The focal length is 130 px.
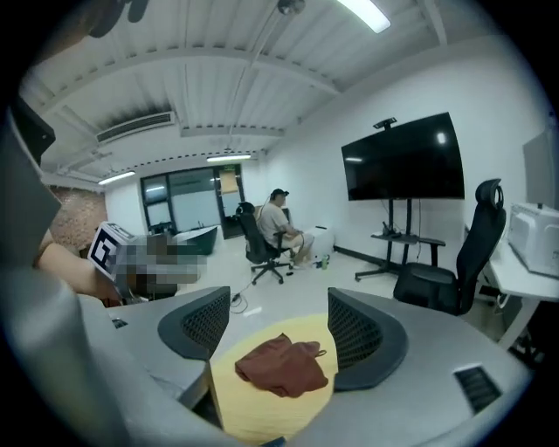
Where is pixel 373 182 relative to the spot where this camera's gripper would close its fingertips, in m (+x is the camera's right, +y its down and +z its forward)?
(1.349, -0.657, 1.433)

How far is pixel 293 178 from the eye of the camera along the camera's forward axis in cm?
401.6

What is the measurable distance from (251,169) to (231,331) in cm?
553.8

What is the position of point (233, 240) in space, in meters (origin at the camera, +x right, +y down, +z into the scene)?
(-1.730, 0.606, 5.150)

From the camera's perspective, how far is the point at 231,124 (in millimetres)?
2919

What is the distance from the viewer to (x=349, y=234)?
2581 mm

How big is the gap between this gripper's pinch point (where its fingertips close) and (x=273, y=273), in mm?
2462

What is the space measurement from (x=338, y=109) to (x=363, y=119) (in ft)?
2.293

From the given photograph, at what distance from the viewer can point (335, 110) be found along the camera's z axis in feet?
7.152

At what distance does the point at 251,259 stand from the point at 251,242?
0.304 metres

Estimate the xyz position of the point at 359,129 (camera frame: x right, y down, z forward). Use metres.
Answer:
(1.545, -1.792, 1.899)

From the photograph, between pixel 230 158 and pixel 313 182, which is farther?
pixel 230 158

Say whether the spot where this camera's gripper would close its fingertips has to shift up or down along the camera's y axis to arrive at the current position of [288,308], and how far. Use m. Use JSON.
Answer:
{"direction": "down", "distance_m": 1.023}

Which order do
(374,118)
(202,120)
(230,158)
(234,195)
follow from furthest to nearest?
(234,195) → (230,158) → (202,120) → (374,118)

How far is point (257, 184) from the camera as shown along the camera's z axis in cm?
556.7

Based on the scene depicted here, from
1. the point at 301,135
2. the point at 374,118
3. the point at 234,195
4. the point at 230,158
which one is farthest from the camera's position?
the point at 234,195

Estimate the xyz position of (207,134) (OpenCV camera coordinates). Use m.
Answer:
(-1.832, -2.408, 2.856)

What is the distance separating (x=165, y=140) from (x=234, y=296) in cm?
355.7

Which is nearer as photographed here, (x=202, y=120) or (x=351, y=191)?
(x=351, y=191)

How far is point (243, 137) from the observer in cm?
372.8

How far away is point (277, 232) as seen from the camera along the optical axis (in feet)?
6.637

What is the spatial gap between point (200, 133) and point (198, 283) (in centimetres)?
362.8

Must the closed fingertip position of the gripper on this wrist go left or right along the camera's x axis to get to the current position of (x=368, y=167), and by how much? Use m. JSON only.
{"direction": "right", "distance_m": 1.300}

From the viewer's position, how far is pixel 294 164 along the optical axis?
12.494 ft

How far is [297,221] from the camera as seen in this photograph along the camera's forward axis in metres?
4.222

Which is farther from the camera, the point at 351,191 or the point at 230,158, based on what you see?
the point at 230,158

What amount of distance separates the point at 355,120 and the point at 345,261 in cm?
281.2
